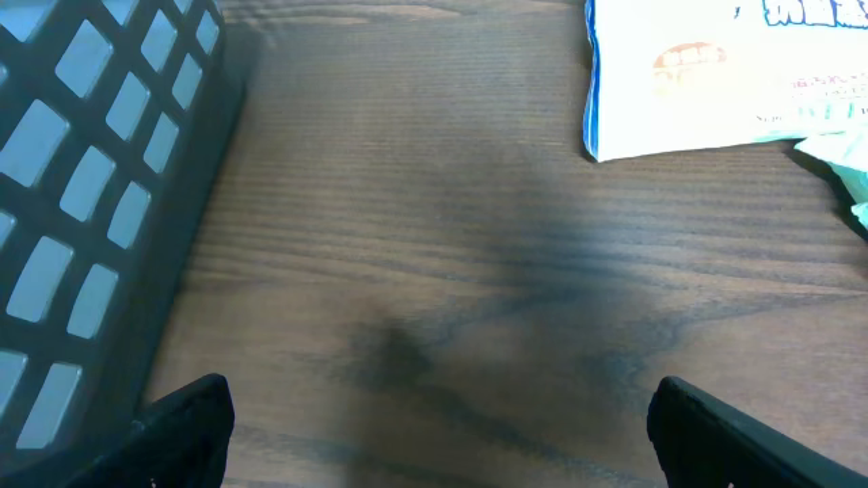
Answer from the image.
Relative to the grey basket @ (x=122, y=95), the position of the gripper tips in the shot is lower.
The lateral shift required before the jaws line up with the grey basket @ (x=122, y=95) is 11.6 centimetres left.
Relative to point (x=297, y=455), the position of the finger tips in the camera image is higher.
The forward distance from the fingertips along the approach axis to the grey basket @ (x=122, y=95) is 9.9 centimetres.
